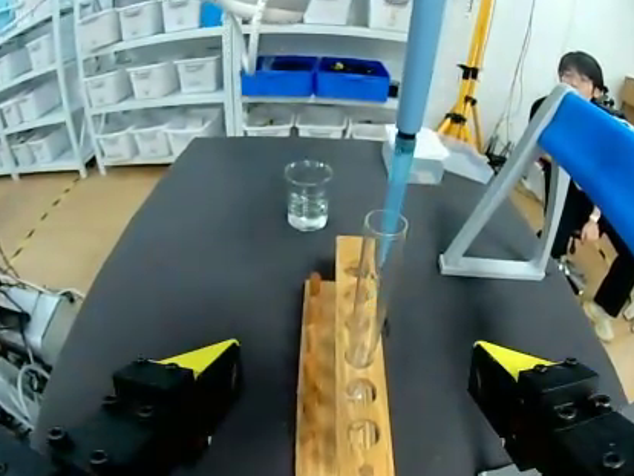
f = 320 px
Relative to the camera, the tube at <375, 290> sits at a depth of 16.6 cm.
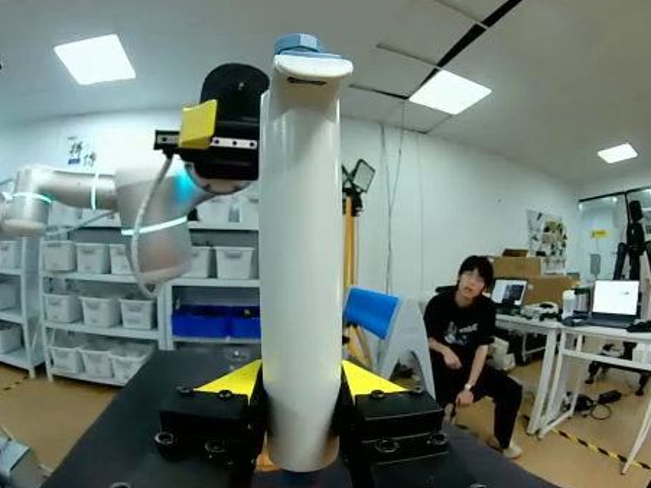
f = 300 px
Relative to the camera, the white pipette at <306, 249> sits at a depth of 6.9 cm.
